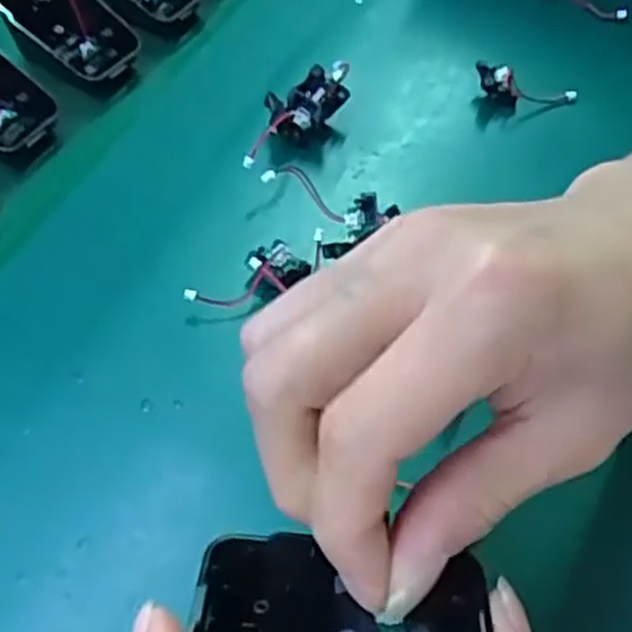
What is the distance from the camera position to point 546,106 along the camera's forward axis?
1.376ft

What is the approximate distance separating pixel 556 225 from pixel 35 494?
21.3cm

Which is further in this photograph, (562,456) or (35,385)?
(35,385)

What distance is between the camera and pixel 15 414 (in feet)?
1.05

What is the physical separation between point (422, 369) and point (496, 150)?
27.9 centimetres

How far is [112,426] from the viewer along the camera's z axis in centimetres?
31.7

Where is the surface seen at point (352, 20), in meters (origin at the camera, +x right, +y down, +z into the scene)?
(0.022, -0.170, 0.469)

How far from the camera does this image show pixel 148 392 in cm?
32.7

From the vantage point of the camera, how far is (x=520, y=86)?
41.8 centimetres

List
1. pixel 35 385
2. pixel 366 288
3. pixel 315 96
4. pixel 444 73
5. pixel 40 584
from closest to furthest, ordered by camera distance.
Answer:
pixel 366 288, pixel 40 584, pixel 35 385, pixel 315 96, pixel 444 73

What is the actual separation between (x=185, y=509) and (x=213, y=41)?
0.917 feet

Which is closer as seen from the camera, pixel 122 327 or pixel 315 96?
pixel 122 327

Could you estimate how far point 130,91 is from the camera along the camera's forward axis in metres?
0.45

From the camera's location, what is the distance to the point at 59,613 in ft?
0.91

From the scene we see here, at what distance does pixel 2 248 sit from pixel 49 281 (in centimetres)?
3.5

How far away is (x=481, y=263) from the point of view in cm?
16.5

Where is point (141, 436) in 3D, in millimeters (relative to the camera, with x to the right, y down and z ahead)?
(-67, 46, 315)

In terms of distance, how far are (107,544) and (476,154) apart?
0.26 m

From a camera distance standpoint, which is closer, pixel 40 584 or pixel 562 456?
pixel 562 456

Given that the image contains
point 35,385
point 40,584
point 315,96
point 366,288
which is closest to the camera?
point 366,288

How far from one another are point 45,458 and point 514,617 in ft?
0.63

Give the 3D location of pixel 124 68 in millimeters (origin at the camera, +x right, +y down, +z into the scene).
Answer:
(-102, -133, 443)

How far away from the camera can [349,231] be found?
1.164ft
